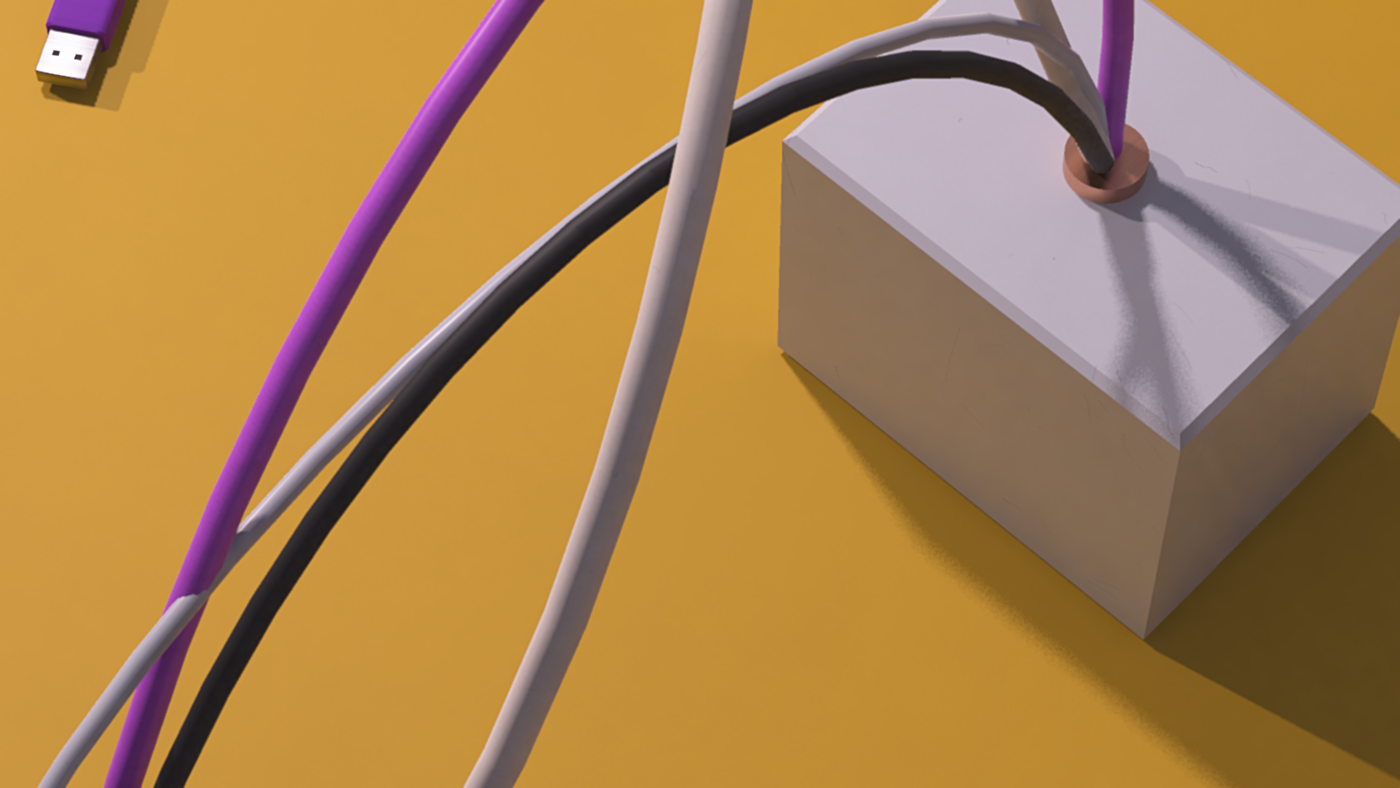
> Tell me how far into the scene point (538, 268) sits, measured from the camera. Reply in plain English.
64.4 cm from the camera.
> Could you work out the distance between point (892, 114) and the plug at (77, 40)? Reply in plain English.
I'd say 21.2 cm.
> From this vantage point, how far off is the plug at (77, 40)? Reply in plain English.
Depth: 95.5 cm.
